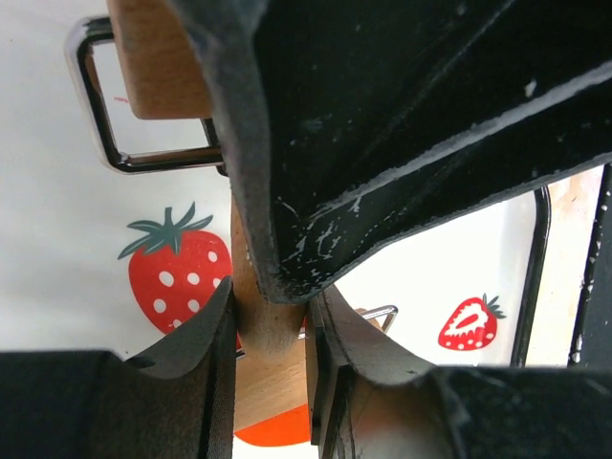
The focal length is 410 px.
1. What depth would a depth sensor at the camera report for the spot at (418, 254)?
233 millimetres
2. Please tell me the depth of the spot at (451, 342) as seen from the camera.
242 millimetres
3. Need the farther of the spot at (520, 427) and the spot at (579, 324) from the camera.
the spot at (579, 324)
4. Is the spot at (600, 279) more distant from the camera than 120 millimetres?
yes
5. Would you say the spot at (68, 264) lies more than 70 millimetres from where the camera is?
yes
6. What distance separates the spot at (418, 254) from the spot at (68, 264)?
175 millimetres
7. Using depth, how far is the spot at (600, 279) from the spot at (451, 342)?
127 millimetres
